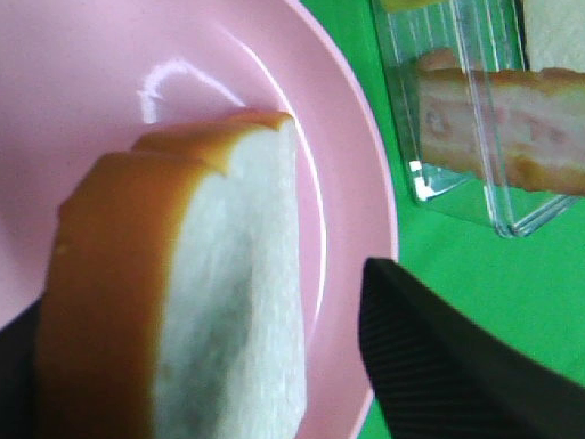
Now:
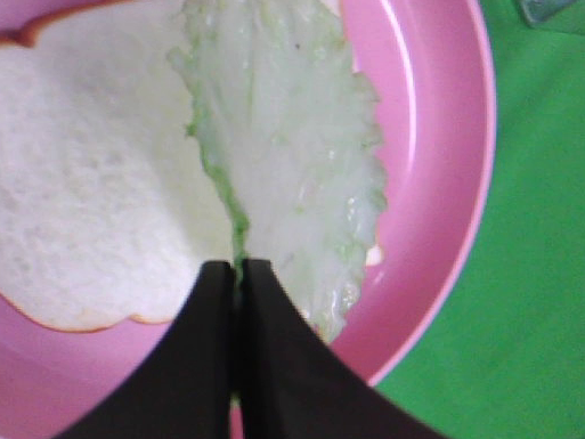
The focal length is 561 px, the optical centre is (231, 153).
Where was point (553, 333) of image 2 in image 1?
out of view
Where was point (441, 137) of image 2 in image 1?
[347, 297]
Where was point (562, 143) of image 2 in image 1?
hidden
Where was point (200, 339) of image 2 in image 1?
on the gripper
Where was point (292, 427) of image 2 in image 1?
on the gripper
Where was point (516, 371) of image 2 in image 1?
out of view
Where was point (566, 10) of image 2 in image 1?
[449, 196]
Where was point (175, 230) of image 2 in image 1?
hidden
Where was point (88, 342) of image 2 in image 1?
out of view
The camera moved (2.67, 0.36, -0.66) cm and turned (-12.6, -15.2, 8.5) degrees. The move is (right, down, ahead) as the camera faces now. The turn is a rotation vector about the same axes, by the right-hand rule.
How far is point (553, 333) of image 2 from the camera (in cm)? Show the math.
Match in image 1: out of view, so can't triangulate
Depth by eye ≈ 26.5 cm
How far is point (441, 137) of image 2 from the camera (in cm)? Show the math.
Match in image 1: (347, 297)
Lens distortion: small
Corrected for the turn = (347, 297) rotated by (12.6, 15.2, -8.5) degrees = (522, 147)
Disparity in x = 522 - 441 = 81 px
Pixels from centre = 522 - 231 = 291 px
Depth = (focal length * move right - pixels from centre * move ahead) / disparity = (561 * 2.67 - 291 * (-0.66)) / 81 = (1497.87 - (-192.06)) / 81 = 1689.93 / 81 = 20.9 cm
